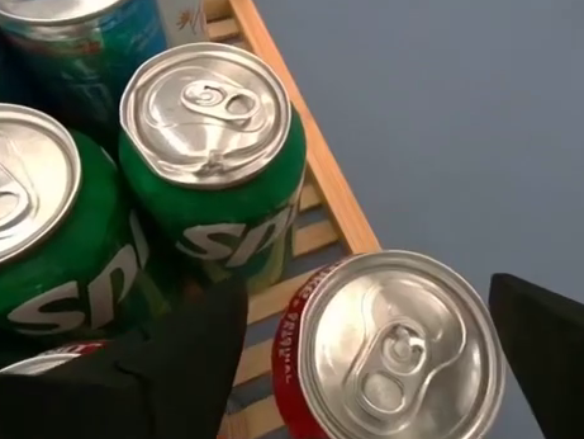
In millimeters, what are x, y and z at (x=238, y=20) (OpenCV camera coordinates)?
(-32, -123, 257)

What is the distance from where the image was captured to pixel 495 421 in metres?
0.197

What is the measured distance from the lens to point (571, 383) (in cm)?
7.1

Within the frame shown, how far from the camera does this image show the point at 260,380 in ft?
0.642

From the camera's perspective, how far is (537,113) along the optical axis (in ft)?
0.843

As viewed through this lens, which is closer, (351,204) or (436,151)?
(351,204)

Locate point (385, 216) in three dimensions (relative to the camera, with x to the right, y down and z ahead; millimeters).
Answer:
(54, -2, 230)

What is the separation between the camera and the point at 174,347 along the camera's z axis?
0.230 feet

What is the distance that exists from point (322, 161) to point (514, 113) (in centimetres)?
14.0

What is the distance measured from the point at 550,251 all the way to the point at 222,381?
0.216 metres

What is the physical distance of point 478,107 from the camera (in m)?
0.257

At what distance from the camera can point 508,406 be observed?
0.653 ft

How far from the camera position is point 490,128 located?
0.252m

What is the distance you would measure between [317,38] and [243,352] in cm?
20.0

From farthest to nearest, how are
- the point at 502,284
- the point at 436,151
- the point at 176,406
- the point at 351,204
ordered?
1. the point at 436,151
2. the point at 351,204
3. the point at 502,284
4. the point at 176,406

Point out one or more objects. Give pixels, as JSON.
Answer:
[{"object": "red cola can", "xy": [392, 350]}]

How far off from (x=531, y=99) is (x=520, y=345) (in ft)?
0.762

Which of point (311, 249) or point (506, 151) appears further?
point (506, 151)
